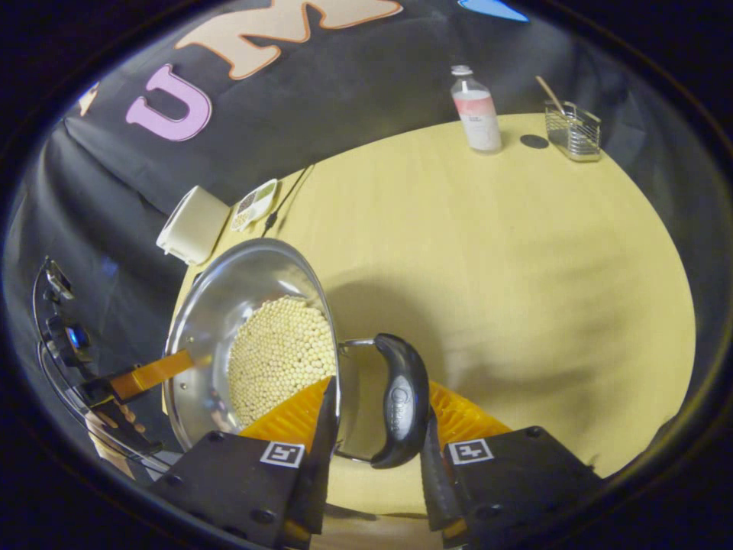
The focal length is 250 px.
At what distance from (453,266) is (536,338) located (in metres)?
0.139

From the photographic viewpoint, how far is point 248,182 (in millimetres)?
617

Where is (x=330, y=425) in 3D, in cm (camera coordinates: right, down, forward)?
(-1.7, 7.7, 9.2)

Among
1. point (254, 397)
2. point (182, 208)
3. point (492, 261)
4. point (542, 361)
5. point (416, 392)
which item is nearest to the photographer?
point (416, 392)

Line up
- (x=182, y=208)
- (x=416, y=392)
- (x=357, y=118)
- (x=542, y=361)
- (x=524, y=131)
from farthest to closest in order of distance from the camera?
(x=182, y=208), (x=357, y=118), (x=524, y=131), (x=542, y=361), (x=416, y=392)

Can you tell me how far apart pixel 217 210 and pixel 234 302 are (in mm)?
578

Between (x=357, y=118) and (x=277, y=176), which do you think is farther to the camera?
(x=277, y=176)

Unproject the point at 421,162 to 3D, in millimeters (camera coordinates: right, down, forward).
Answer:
(103, -241, 410)

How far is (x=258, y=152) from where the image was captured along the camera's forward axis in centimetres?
52.2

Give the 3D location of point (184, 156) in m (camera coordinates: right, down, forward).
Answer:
(-0.500, -0.373, 0.456)

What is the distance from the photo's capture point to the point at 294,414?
95mm

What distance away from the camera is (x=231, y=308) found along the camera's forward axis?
0.261m

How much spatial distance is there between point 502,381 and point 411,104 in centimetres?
57.6

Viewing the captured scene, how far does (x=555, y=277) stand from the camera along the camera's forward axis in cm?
21.6

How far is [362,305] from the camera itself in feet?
1.055

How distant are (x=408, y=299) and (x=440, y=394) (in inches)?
7.28

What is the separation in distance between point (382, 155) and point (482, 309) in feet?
1.383

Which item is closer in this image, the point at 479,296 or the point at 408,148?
the point at 479,296

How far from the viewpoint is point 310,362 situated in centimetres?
20.0

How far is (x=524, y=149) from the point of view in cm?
31.2

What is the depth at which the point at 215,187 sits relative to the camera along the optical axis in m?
0.605

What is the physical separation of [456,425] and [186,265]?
103.2cm

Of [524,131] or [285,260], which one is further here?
[524,131]
